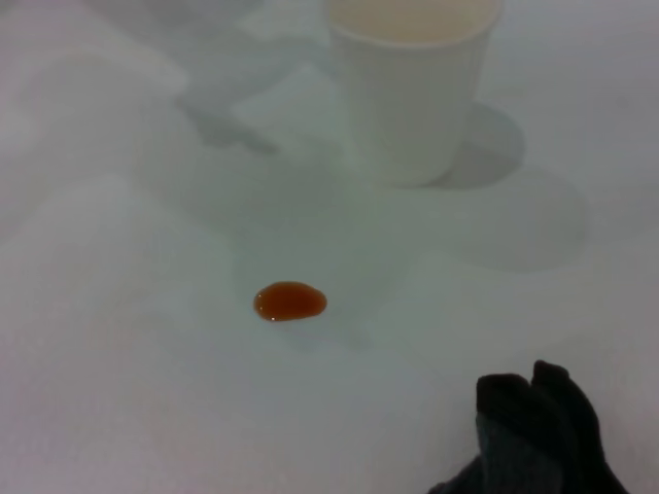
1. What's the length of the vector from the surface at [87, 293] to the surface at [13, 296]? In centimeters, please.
3.3 cm.
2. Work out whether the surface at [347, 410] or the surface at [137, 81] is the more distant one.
The surface at [137, 81].
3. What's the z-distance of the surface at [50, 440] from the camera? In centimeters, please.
24.1 cm.
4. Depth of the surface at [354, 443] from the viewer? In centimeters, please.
23.5 cm.
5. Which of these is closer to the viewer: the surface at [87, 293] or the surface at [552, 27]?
The surface at [87, 293].
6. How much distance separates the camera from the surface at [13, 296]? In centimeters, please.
28.9 cm.
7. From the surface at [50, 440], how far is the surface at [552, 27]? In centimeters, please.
38.2 cm.
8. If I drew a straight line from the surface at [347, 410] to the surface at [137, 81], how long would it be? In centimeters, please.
26.6 cm.
